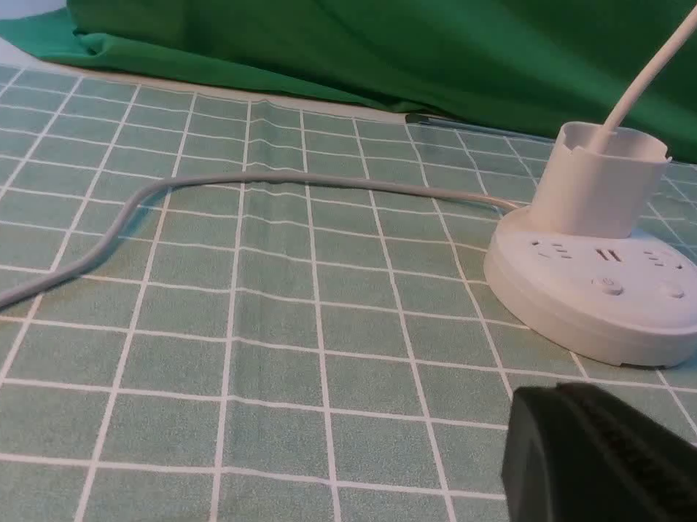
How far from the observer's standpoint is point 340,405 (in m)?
0.32

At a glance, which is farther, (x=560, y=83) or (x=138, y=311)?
(x=560, y=83)

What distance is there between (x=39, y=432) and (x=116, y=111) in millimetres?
334

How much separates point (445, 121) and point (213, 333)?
39.5 cm

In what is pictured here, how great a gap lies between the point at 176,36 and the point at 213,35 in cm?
3.4

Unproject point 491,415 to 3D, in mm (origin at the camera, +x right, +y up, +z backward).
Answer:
(73, -79, -340)

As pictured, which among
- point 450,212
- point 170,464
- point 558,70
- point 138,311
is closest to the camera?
point 170,464

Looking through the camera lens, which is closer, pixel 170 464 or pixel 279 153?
pixel 170 464

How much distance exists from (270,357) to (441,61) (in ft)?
1.35

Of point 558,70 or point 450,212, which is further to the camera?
point 558,70

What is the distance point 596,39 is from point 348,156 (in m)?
0.28

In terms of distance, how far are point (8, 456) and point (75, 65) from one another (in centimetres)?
43.9

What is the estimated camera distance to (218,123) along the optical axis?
1.836 feet

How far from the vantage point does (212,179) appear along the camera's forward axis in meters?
0.48

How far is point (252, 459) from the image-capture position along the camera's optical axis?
0.944 ft

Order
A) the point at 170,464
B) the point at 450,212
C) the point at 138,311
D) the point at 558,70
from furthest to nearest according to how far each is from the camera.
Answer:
the point at 558,70 → the point at 450,212 → the point at 138,311 → the point at 170,464

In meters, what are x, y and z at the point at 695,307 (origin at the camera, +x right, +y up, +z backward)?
(0.200, -0.027, -0.395)

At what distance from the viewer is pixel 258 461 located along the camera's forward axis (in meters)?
0.29

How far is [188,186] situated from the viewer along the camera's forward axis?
1.529 feet

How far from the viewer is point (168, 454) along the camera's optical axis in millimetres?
280

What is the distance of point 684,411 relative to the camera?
0.37 metres

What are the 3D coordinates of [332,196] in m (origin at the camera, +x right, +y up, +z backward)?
(-0.012, 0.048, -0.495)

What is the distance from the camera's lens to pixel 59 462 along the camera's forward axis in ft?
0.87
